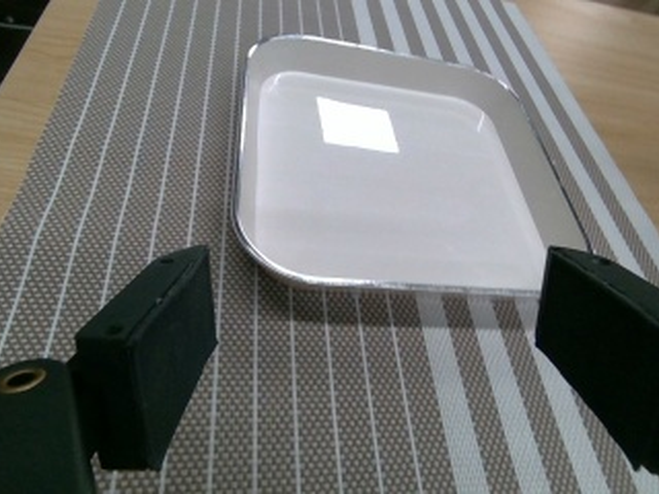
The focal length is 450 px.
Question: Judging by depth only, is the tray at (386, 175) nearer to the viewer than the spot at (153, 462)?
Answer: no

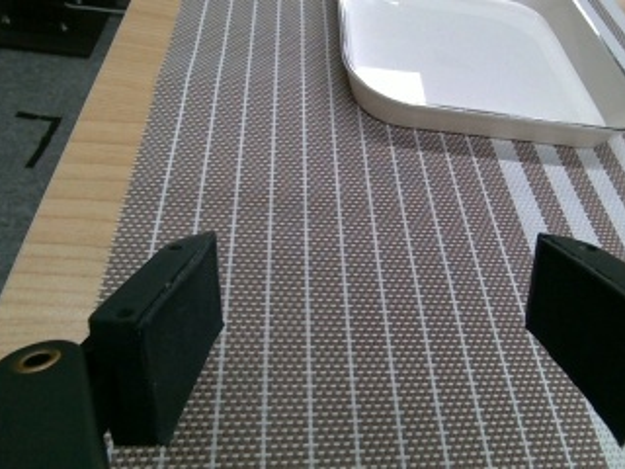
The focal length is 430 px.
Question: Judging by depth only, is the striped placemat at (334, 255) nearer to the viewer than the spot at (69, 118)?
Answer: yes

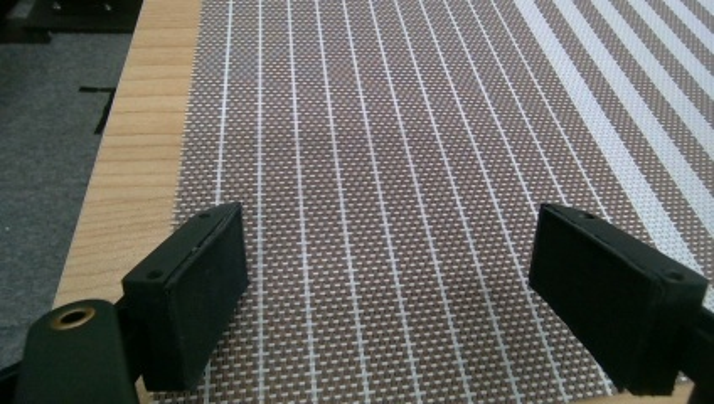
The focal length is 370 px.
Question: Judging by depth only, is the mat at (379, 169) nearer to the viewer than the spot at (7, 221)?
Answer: yes

